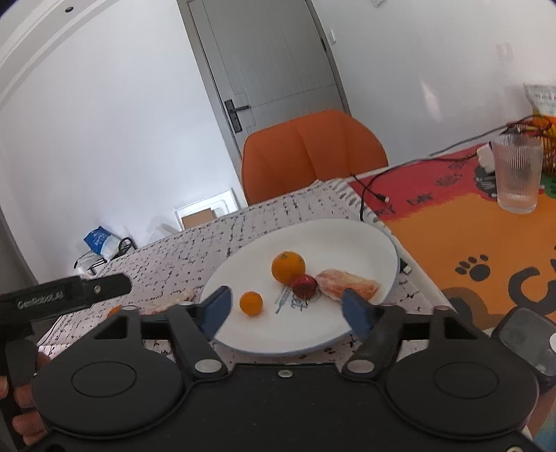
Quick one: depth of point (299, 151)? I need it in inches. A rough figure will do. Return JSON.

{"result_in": 32}

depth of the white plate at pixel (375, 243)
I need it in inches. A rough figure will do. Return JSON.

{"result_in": 10}

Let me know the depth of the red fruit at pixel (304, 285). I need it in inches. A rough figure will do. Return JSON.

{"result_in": 10}

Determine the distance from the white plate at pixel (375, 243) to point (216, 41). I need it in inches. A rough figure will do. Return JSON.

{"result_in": 69}

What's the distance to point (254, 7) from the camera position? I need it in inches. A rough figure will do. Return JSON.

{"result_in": 50}

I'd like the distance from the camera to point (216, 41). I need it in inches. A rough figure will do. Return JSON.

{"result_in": 53}

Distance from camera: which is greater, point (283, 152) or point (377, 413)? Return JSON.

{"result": "point (283, 152)"}

